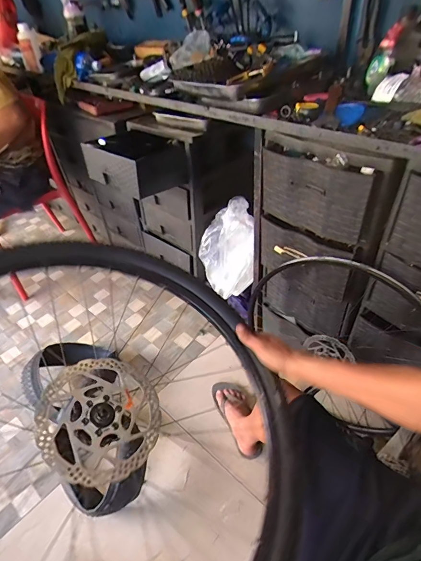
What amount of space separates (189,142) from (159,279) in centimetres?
63.6

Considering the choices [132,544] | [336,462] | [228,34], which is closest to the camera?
[336,462]

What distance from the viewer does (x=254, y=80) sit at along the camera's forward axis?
0.93 meters

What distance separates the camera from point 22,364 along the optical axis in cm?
143.3

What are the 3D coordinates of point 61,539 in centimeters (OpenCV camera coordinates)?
(-41.1, 71.3, 94.1)

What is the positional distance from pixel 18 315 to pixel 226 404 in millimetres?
1131

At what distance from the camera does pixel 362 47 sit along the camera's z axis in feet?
3.37

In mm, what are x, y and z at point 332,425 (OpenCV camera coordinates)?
(223, 265, 627)

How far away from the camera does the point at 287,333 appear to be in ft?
3.92

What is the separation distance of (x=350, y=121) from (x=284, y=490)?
911 millimetres

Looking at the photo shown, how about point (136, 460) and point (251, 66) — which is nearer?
point (136, 460)

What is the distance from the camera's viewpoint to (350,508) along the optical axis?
549 millimetres

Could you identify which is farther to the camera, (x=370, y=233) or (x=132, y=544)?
(x=132, y=544)

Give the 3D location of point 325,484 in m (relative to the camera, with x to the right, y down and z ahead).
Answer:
(0.191, 0.339, 0.568)

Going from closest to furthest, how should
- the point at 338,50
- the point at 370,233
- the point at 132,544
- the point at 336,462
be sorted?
the point at 336,462 < the point at 370,233 < the point at 132,544 < the point at 338,50

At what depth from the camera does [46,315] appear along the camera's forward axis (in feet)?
5.50

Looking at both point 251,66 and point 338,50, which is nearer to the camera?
point 251,66

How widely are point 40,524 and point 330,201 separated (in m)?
1.18

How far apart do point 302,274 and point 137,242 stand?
98.0cm

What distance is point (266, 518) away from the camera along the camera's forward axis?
0.50 metres

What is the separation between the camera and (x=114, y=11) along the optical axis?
1519mm

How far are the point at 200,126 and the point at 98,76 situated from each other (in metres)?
0.50

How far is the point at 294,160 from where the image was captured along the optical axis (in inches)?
33.10
